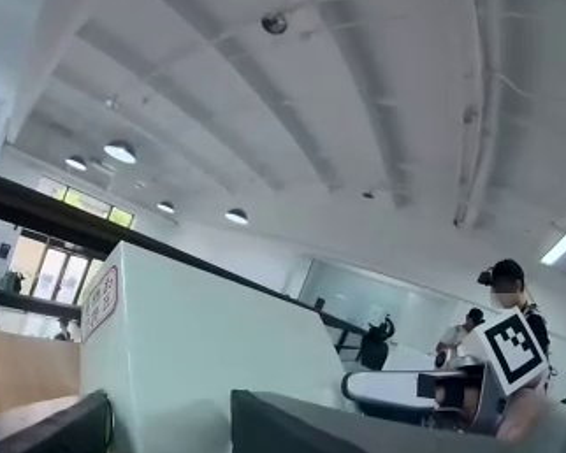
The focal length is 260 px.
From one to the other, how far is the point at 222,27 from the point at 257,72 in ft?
2.85

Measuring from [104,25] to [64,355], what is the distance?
15.082ft

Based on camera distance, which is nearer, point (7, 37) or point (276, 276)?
point (7, 37)

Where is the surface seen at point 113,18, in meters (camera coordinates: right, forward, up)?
(-1.999, 2.780, 3.048)

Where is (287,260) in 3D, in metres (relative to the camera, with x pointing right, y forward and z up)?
(0.123, 6.743, -0.829)

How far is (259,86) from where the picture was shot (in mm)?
3921

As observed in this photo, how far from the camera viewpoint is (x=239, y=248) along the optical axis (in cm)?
717.8

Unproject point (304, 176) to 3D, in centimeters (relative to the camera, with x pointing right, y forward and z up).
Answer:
(53.0, 659.6, 116.5)

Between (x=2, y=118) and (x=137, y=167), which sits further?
(x=137, y=167)

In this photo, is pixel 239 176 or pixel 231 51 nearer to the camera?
pixel 231 51

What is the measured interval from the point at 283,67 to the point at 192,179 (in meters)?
4.87

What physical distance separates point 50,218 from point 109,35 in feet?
14.77

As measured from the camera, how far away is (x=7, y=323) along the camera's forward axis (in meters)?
4.22

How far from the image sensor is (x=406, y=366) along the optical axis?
4.585ft

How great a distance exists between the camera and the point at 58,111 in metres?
4.94

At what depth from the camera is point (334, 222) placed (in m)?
6.59

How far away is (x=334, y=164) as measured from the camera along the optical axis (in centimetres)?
575.7

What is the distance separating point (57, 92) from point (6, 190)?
6.47 m

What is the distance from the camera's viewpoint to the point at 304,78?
145.04 inches

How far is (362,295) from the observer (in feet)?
21.09

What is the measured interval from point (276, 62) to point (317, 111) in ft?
3.52
